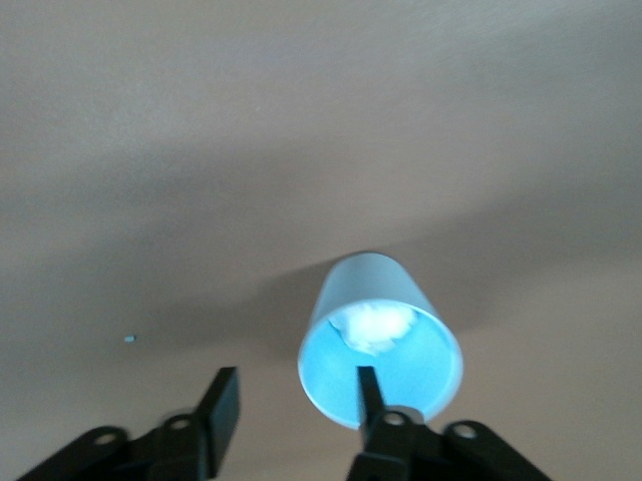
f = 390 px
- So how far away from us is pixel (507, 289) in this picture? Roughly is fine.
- 10 inches
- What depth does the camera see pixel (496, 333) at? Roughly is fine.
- 11 inches
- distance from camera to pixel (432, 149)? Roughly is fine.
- 9 inches
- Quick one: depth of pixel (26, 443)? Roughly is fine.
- 13 inches
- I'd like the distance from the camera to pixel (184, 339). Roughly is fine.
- 11 inches
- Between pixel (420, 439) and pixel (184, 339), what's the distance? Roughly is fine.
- 8 inches
